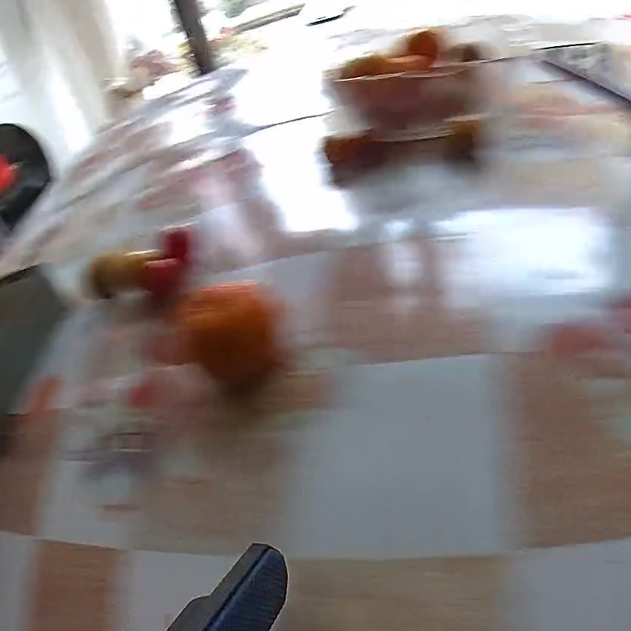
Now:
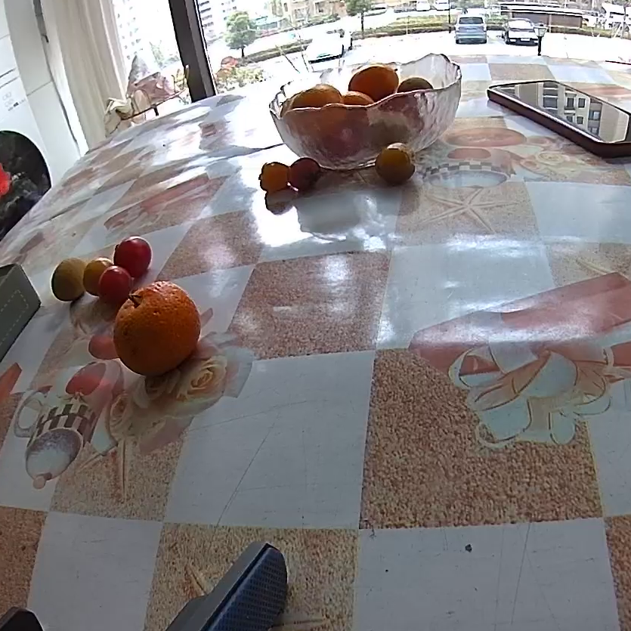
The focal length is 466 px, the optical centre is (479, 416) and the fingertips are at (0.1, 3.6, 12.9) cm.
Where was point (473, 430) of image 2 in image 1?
[605, 439]
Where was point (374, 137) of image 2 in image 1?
[434, 108]
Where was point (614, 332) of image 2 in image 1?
out of view
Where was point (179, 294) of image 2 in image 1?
[258, 291]
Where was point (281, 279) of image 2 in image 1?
[361, 269]
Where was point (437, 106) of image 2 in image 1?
[498, 75]
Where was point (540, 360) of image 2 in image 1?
out of view
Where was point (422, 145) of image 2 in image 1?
[486, 116]
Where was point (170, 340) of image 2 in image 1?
[254, 345]
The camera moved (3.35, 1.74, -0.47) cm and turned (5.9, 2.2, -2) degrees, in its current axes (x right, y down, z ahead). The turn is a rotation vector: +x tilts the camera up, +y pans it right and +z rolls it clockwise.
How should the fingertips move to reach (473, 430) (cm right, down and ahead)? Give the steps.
Match in image 1: (605, 439)
Lens distortion: small
Corrected for the turn = (605, 439) rotated by (-5.9, -2.2, 2) degrees = (586, 491)
Shift in x = 586 - 473 = 113 px
Pixels from centre = 586 - 479 = 107 px
Depth = (focal length * move right - pixels from centre * move ahead) / shift = (466 * 3.35 - 107 * (-0.47)) / 113 = (1561.1 - (-50.29)) / 113 = 1611.39 / 113 = 14.3 cm
Right of the camera = (x - centre x) * depth / focal length = (473 - 479) * 14.3 / 466 = -0.2 cm
Down from the camera = (y - centre y) * depth / focal length = (430 - 416) * 14.3 / 466 = 0.4 cm
From the fingertips = (right, down, depth) - fingertips = (-0.2, 0.4, 14.3) - (0.1, 3.6, 12.9) = (-0.3, -3.2, 1.4) cm
Is that point where the fingertips would close? no
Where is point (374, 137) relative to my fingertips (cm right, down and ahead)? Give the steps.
Match in image 1: (434, 108)
Lens distortion: too large to triangulate
Depth by eye: about 22.2 cm
Right of the camera: about -5.9 cm
Down from the camera: about -15.6 cm
From the fingertips = (right, down, depth) - fingertips = (-5.9, -15.6, 22.2) - (0.1, 3.6, 12.9) = (-6.0, -19.2, 9.3) cm
Is that point where the fingertips would close? no
